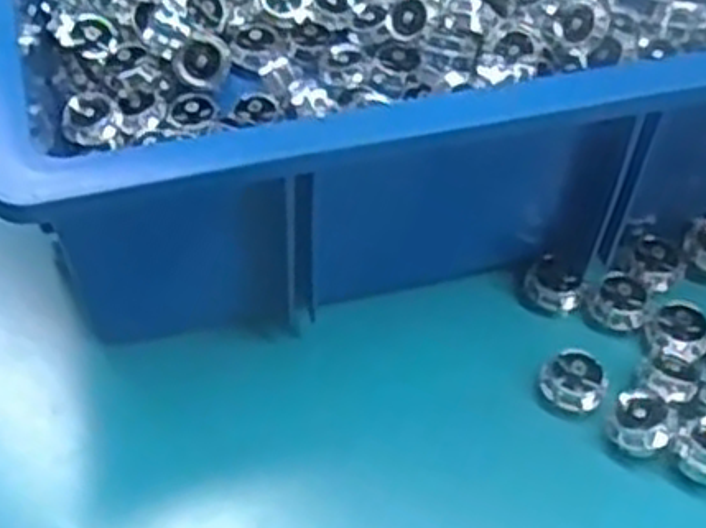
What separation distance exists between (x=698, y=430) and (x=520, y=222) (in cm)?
10.4

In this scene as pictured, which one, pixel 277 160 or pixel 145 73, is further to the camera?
pixel 145 73

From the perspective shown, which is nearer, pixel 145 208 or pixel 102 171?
pixel 102 171

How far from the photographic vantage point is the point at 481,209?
0.425 meters

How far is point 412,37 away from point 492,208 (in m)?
0.123

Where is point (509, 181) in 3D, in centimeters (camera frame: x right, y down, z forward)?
(5.8, -3.1, 41.5)

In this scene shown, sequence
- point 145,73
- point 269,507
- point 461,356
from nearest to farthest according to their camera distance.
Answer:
1. point 269,507
2. point 461,356
3. point 145,73

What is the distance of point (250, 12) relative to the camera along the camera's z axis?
0.524m

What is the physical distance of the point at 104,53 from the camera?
493 mm

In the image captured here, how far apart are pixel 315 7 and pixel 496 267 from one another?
0.165 meters

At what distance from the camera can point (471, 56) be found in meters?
0.498

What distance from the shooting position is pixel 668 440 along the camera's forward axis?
1.327ft

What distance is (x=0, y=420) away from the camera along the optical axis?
413 mm

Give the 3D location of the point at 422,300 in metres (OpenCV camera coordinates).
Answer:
(0.028, 0.015, 0.452)

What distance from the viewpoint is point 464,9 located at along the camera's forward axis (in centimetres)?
51.5

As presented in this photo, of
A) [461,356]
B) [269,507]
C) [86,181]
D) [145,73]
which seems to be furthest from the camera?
[145,73]

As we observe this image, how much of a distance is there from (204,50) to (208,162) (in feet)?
0.523

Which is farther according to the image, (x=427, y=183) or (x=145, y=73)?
(x=145, y=73)

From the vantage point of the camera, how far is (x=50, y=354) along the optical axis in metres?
0.438

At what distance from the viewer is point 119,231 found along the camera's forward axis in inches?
16.65

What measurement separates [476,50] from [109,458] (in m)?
0.241

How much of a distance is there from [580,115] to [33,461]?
231 millimetres

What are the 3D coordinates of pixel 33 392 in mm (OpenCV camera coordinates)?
(-123, 50, 424)
